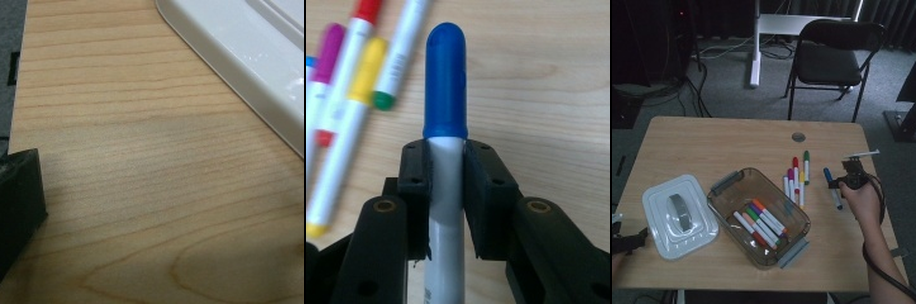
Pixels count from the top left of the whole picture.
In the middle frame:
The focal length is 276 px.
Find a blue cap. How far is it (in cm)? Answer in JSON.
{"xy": [445, 81], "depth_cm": 10.0}
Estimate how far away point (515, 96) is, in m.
0.17
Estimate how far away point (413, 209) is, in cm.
7.8
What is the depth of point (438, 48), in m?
0.10
